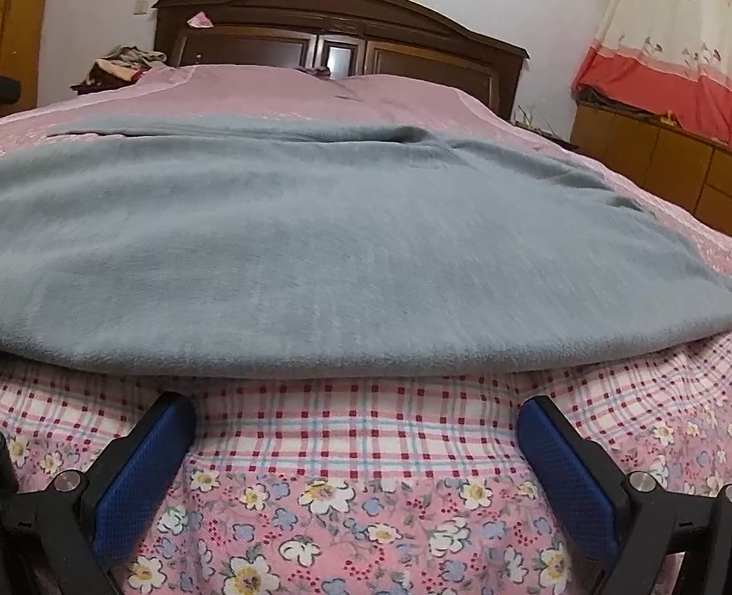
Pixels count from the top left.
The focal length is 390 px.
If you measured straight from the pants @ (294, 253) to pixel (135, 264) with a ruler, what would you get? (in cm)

5.1 cm

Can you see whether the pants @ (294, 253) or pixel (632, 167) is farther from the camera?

Pixel (632, 167)

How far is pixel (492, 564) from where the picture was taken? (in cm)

7.8 cm

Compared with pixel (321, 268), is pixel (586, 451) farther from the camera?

No

